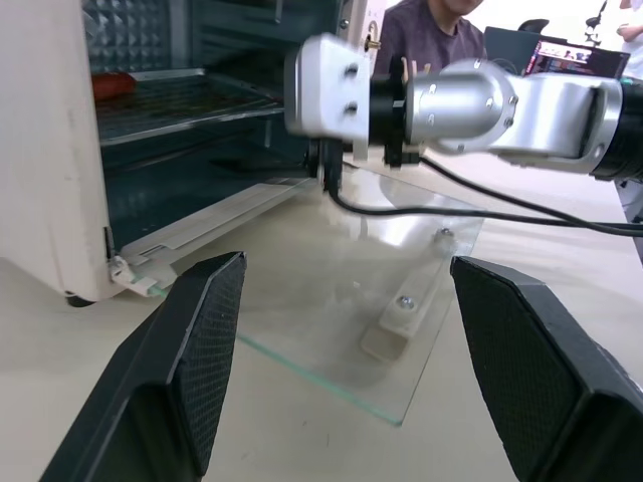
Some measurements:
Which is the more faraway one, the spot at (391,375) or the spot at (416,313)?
spot at (416,313)
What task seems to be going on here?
Robot arms seem to be working at a small open oven, perhaps putting food in or taking it out.
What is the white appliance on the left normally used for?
It is normally used for baking, toasting or heating food.
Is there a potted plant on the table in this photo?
No, there isn't.
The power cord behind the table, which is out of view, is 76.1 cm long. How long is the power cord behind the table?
The power cord is 76.1 cm long.
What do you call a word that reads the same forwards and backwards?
A palindrome.
